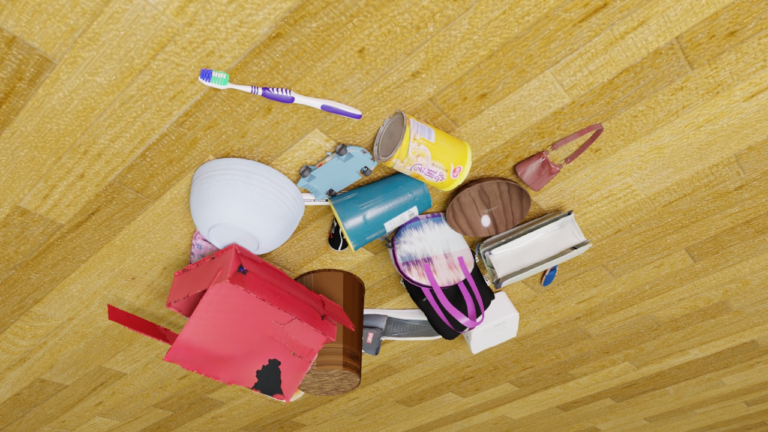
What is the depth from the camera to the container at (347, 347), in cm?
89.8
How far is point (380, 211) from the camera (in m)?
0.683
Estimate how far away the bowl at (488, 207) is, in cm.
77.8
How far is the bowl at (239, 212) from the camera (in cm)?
71.3
